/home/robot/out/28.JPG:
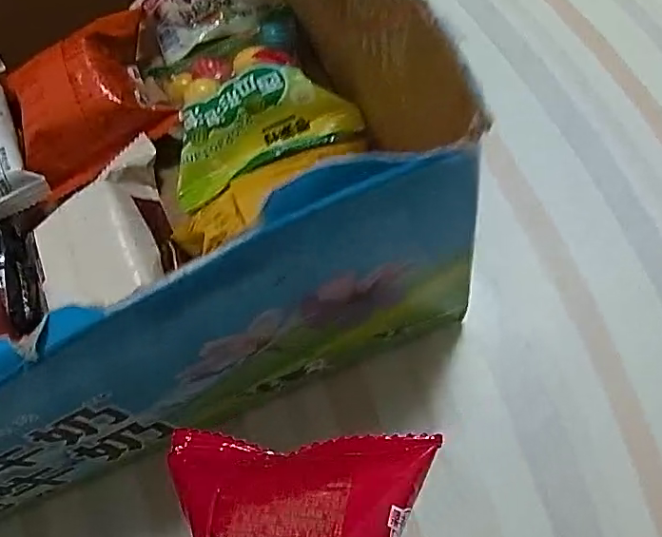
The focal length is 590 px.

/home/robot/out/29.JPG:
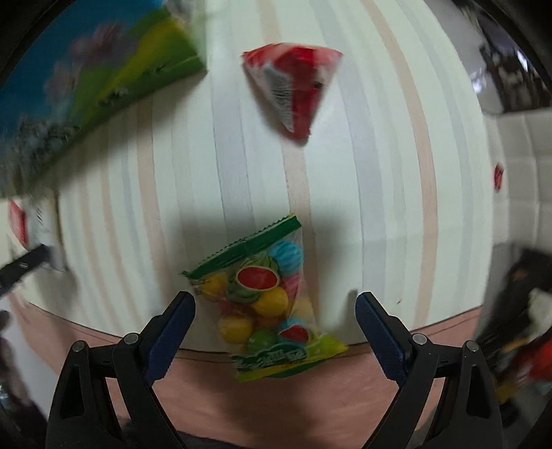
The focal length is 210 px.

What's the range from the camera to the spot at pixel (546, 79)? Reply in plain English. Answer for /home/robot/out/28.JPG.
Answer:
About 24.2 cm.
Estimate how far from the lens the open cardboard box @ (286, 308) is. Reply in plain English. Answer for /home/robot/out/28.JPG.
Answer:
That's 13.7 cm.
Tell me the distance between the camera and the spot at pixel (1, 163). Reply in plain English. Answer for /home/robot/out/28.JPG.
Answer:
21.6 cm from the camera.
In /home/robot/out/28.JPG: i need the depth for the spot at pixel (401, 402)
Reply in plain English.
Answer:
It's about 19.3 cm away.
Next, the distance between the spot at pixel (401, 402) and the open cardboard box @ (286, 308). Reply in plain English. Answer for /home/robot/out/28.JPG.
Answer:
About 7.4 cm, straight-line.
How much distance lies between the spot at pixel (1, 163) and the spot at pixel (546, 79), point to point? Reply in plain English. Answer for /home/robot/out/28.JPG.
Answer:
Roughly 23.1 cm.
